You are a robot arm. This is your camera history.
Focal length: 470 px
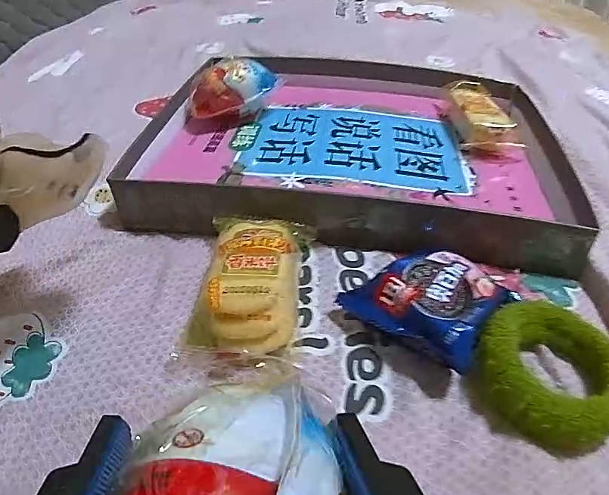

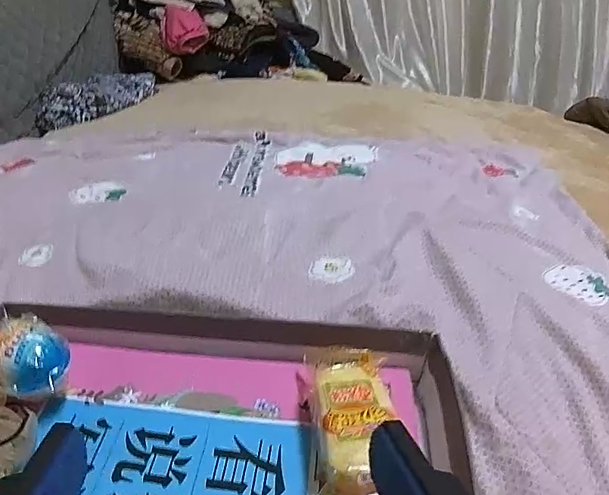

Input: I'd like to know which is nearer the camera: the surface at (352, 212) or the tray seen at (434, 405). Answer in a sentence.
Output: Between the surface at (352, 212) and the tray seen at (434, 405), the one closer to the camera is the tray seen at (434, 405).
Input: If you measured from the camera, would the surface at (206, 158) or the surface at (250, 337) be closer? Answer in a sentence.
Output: Of the surface at (206, 158) and the surface at (250, 337), the one in front from the camera's view is the surface at (250, 337).
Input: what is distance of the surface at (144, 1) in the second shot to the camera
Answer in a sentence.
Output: The depth at the surface at (144, 1) in the second shot is 152.1cm.
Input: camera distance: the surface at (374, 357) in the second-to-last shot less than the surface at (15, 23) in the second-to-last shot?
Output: Yes.
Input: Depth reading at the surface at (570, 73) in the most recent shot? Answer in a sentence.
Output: The camera sees the surface at (570, 73) in the most recent shot at a depth of 223.2cm.
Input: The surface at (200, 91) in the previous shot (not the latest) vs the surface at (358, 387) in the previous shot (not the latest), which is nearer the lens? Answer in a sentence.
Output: Comparing how far the surface at (200, 91) in the previous shot (not the latest) and the surface at (358, 387) in the previous shot (not the latest) are from the camera, the nearer is the surface at (358, 387) in the previous shot (not the latest).
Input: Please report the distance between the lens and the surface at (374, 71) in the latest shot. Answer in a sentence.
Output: The depth at the surface at (374, 71) in the latest shot is 215.7cm.
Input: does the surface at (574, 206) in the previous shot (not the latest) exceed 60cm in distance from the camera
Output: No.
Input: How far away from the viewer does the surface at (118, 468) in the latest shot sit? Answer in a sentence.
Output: Relative to the camera, the surface at (118, 468) in the latest shot sits at a depth of 20.7cm.
